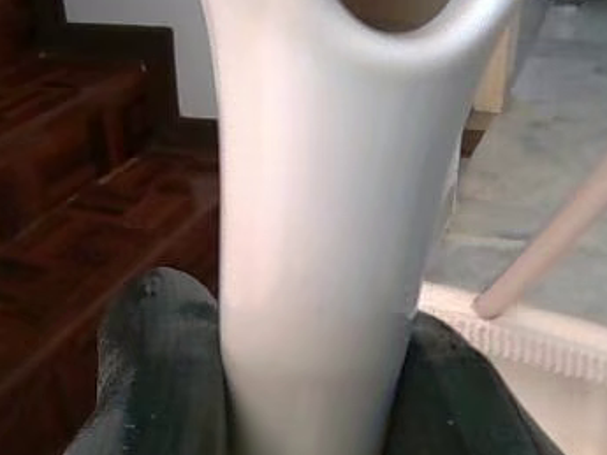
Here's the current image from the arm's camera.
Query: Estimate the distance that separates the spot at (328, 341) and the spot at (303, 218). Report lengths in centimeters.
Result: 1.3 cm
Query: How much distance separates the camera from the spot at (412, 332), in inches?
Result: 3.2 in
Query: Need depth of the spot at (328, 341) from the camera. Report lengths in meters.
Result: 0.069 m
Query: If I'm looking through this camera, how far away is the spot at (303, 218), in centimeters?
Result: 6.4 cm
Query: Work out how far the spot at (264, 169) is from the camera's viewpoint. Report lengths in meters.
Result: 0.065 m
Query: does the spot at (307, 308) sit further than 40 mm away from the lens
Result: yep
